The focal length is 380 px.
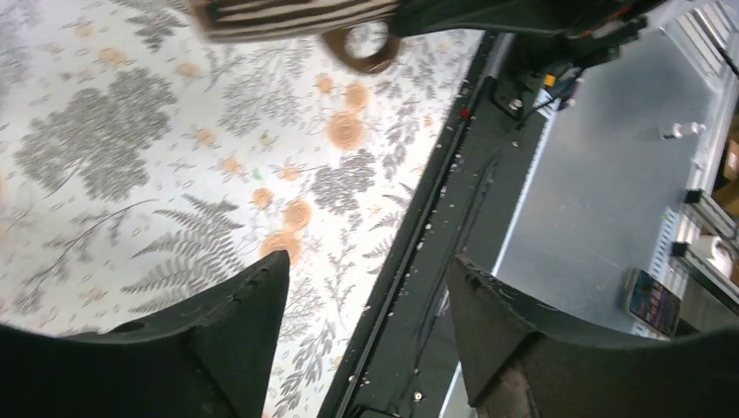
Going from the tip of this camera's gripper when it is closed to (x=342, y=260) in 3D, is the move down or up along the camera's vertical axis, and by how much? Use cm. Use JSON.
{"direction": "down", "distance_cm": 3.4}

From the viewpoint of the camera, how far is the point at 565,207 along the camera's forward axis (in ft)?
1.846

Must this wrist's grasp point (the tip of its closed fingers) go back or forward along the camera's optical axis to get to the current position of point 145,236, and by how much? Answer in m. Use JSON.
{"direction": "forward", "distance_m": 0.180}

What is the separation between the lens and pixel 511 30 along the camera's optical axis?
0.146 m

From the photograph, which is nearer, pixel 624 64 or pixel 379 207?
pixel 379 207

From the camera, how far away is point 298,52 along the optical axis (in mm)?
389

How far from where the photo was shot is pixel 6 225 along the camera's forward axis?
289 millimetres

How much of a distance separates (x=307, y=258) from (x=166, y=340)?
0.333m

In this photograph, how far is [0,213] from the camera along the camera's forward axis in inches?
11.33

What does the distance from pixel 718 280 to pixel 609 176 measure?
1.218 feet

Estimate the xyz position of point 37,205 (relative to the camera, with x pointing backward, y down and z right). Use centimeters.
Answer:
(-29.7, -0.6, -26.8)

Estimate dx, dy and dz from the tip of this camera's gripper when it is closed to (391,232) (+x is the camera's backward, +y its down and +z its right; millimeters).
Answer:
(-288, 4, 26)

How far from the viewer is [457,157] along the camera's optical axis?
0.477 meters

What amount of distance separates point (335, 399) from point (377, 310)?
106mm

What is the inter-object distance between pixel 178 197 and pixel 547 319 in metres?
0.338

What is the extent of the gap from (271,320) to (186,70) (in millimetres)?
308

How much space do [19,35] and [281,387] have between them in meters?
0.379

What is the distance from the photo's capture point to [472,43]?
0.490 metres

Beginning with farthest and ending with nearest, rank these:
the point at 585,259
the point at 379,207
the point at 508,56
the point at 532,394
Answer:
the point at 585,259, the point at 508,56, the point at 379,207, the point at 532,394

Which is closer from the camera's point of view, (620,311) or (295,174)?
(295,174)

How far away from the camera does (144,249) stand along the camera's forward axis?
0.329 m

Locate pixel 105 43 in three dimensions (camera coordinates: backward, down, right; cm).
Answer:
(-31.6, -14.5, -22.7)

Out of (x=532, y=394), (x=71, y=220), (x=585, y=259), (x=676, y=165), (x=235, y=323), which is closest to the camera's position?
(x=532, y=394)

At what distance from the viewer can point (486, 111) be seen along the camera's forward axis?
19.48 inches

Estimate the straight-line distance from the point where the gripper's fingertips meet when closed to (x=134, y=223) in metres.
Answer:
0.271

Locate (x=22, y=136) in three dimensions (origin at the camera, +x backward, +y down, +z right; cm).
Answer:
(-29.3, -6.1, -27.6)

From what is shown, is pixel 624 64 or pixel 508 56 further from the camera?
pixel 624 64
